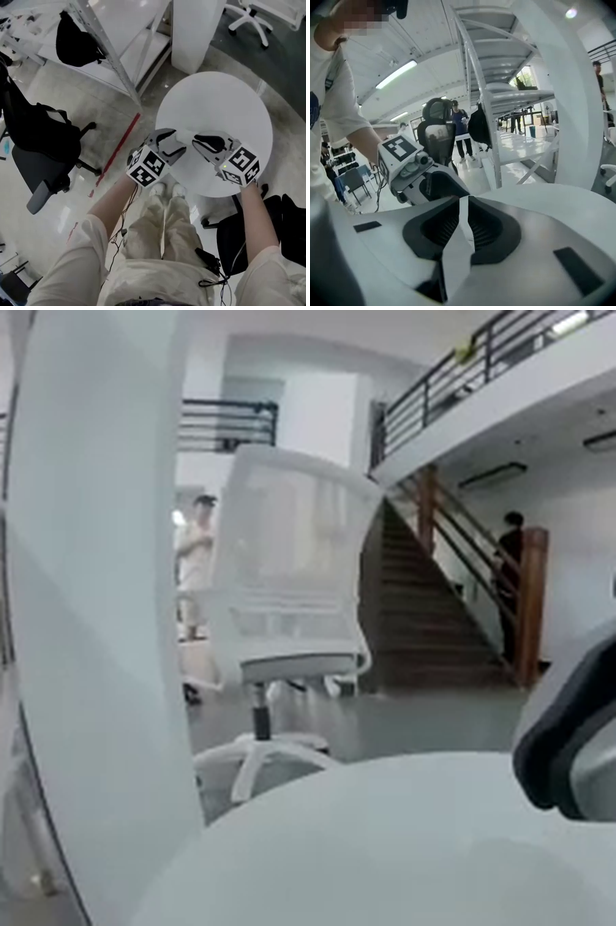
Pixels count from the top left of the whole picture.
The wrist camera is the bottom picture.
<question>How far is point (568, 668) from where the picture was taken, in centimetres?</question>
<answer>12.7 centimetres.</answer>
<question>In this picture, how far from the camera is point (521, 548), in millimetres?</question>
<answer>3442 millimetres.</answer>
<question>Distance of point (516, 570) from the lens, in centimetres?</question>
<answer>343.1 centimetres.</answer>
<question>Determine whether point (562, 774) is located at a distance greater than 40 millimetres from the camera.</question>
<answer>Yes.</answer>
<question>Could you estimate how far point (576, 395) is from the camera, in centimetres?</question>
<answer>296.1 centimetres.</answer>
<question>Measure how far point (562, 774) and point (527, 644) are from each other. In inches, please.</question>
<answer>143.3 inches.</answer>
